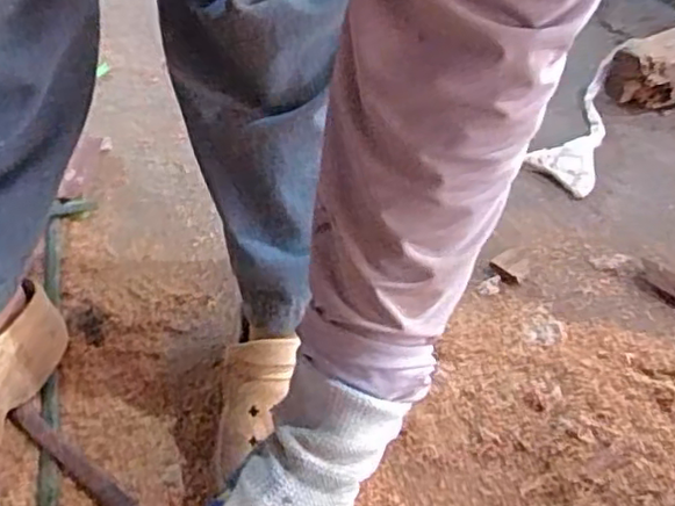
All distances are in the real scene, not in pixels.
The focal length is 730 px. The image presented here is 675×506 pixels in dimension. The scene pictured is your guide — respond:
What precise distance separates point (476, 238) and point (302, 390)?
10.5 cm

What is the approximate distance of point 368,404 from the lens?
0.31m

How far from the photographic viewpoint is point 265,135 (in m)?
0.56

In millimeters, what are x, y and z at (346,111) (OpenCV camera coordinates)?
(4, -58, 299)

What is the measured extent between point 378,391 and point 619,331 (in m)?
0.56

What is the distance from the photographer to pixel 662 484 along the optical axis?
0.63m

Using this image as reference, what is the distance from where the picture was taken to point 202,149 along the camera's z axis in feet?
1.93

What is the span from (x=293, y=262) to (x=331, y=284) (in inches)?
11.55

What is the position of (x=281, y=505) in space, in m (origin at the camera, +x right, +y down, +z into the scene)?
(-0.024, 0.108, 0.316)

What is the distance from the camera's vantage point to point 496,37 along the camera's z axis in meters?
0.25

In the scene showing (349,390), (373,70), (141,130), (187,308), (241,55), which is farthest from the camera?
(141,130)

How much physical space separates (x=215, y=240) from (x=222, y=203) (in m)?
0.28

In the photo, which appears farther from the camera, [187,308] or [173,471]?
[187,308]

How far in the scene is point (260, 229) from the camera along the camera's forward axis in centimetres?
59.7

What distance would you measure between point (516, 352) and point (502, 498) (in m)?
0.17

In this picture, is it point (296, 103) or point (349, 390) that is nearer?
point (349, 390)

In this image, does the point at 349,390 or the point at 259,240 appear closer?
the point at 349,390

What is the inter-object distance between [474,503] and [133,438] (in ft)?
1.02

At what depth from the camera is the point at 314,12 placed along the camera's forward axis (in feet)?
1.71

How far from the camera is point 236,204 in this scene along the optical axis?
1.962 feet

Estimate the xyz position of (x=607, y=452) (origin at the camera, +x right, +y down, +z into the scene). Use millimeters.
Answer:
(248, 183, 660)

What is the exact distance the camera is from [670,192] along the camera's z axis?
39.13 inches

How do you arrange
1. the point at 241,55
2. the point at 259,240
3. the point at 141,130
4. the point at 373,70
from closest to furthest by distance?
the point at 373,70 < the point at 241,55 < the point at 259,240 < the point at 141,130
